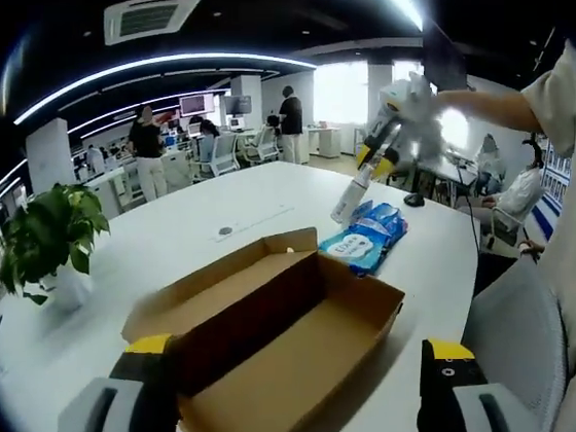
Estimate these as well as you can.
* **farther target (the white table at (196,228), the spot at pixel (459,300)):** The white table at (196,228)
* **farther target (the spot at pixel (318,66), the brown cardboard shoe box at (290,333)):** The spot at pixel (318,66)
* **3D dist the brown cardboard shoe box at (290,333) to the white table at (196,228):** 44.8 cm
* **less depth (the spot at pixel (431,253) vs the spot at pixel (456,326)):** The spot at pixel (456,326)
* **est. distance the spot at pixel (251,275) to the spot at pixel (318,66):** 582.3 cm
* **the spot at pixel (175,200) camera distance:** 86.5 cm
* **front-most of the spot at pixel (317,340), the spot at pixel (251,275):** The spot at pixel (317,340)
